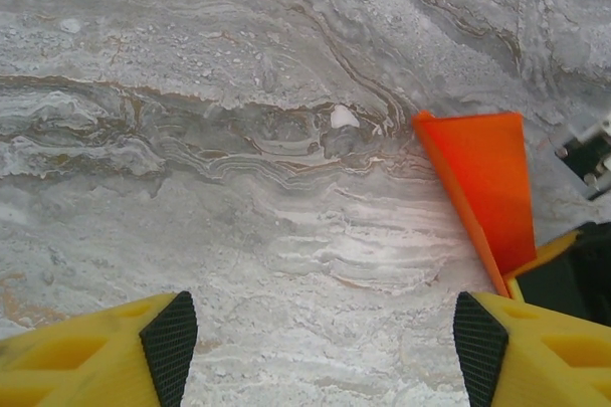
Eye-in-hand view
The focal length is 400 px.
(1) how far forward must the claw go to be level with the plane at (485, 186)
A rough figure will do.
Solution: Roughly 16 centimetres.
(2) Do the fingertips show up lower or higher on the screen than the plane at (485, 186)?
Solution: Lower.
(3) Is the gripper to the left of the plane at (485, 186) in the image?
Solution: Yes.
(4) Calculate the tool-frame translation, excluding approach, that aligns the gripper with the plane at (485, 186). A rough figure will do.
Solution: Right: 11 centimetres, then down: 5 centimetres.
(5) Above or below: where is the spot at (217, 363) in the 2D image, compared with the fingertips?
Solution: Below.
